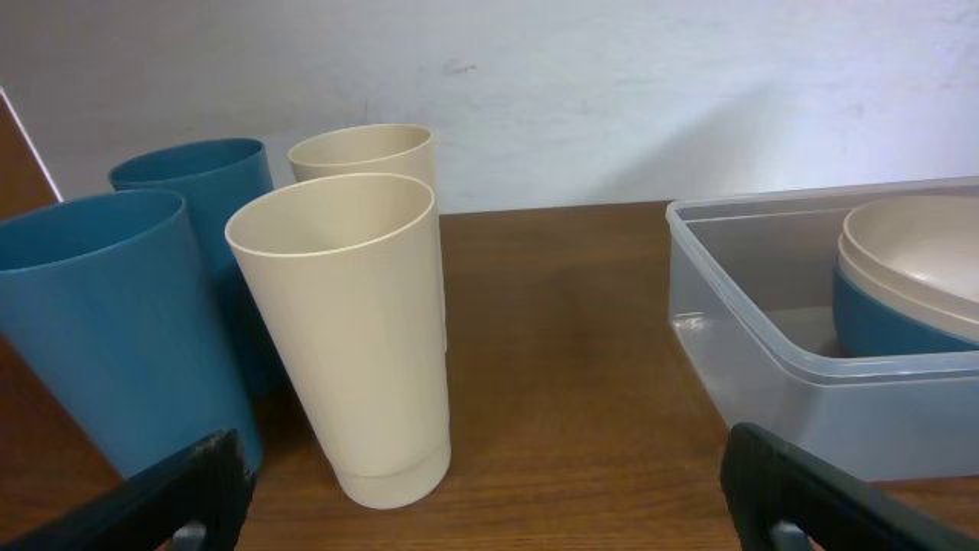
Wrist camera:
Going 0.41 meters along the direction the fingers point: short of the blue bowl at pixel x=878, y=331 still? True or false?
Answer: false
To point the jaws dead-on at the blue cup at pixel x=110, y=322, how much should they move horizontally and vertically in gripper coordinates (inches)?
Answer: The sideways and vertical offset from the gripper's axis to the blue cup at pixel x=110, y=322 is 6.4 inches left and 1.5 inches down.
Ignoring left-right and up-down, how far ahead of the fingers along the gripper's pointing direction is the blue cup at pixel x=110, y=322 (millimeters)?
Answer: 109 millimeters from the fingertips.
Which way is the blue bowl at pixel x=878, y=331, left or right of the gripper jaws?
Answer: Confirmed: right.
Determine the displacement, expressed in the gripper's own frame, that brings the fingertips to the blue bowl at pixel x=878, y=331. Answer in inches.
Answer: Go 9.1 inches right, 3.4 inches down and 7.0 inches forward.
